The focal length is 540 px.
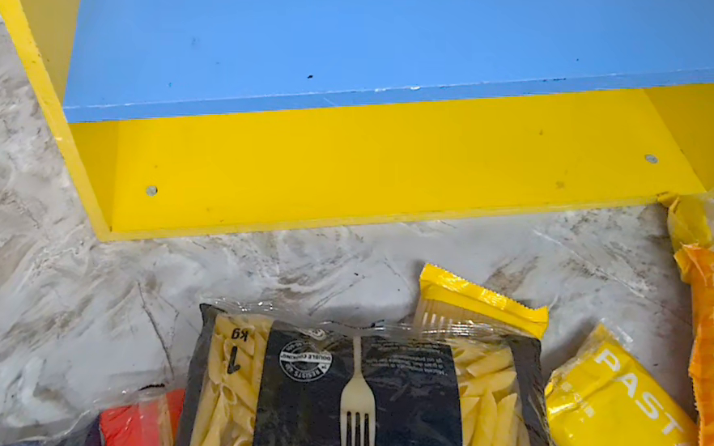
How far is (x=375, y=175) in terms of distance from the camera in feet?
1.545

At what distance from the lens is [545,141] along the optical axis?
0.514 metres

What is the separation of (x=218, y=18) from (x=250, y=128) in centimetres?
13.4

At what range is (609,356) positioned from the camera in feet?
1.287

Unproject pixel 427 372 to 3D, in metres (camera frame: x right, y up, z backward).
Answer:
(0.036, -0.079, -0.324)

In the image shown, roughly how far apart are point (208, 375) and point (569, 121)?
0.386m

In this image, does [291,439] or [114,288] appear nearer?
[291,439]

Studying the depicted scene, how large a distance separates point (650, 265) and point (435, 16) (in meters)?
0.255

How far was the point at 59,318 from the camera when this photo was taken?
0.372 m

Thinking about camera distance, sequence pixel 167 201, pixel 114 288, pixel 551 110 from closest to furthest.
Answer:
pixel 114 288, pixel 167 201, pixel 551 110

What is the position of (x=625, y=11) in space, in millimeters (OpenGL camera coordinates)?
(172, 132, -401)

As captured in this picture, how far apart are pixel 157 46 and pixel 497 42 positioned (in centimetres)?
21.7

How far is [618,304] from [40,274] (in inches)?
17.30

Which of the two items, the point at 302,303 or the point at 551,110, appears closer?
the point at 302,303

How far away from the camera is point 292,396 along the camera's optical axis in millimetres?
303

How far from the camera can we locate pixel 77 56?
31.5 centimetres

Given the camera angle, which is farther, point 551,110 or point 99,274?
point 551,110

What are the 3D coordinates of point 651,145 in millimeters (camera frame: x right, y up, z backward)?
(246, 64, -529)

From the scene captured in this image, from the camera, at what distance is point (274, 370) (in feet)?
1.028

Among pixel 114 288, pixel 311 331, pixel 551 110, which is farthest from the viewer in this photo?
pixel 551 110

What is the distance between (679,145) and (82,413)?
1.723 feet

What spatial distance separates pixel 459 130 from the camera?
1.668 feet

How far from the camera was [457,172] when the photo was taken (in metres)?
0.485
